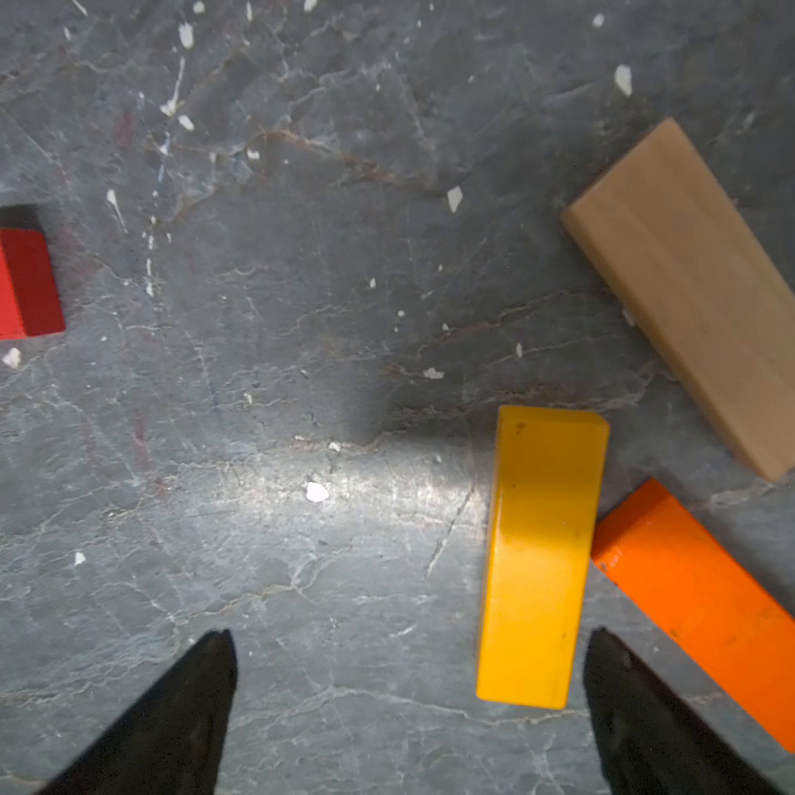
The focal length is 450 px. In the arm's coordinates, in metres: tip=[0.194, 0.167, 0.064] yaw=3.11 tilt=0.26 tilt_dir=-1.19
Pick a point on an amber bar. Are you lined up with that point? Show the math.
Amber bar: pixel (542, 557)
Going straight down, the gripper lands at: (444, 519)
Offset right in the image: about 0.031 m
Offset up in the image: about -0.002 m
Image right, in the arm's axes = (cos(yaw), sin(yaw)) = (cos(3.11), sin(3.11)) = (-1.000, 0.032)
Image up, in the arm's axes = (-sin(yaw), cos(yaw)) = (-0.032, -1.000)
Move = offset right * image right + offset up * image up = 0.031 * (-1.000, 0.032) + (-0.002) * (-0.032, -1.000) = (-0.031, 0.003) m
Target = tip + move = (0.194, 0.167) + (-0.031, 0.003) = (0.163, 0.170) m
Length of the move = sqrt((-0.031)^2 + 0.003^2) = 0.031 m
Lined up (within 0.02 m)? 0.031 >= 0.02, so no
